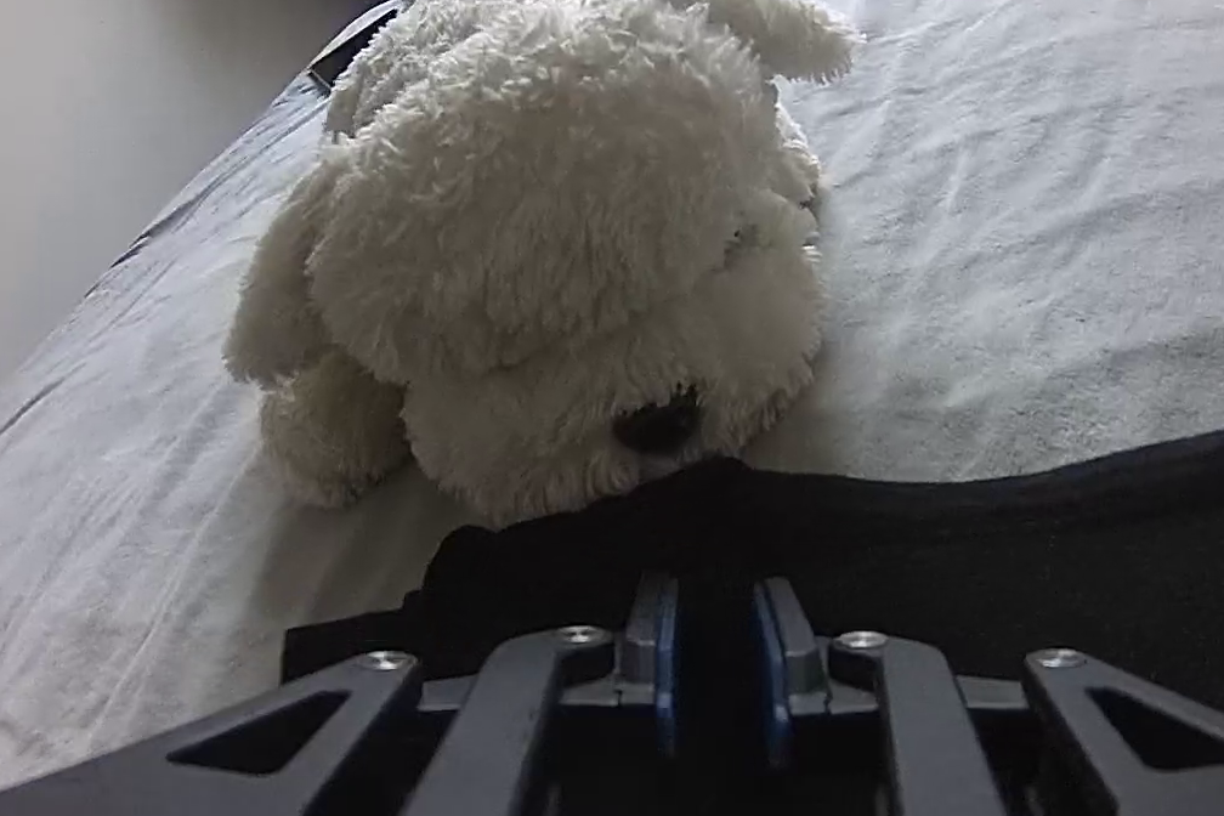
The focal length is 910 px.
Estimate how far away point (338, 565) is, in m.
0.250
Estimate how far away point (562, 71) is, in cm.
17.7
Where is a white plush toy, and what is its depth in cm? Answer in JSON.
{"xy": [537, 270], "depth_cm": 18.2}
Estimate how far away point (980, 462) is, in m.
0.182
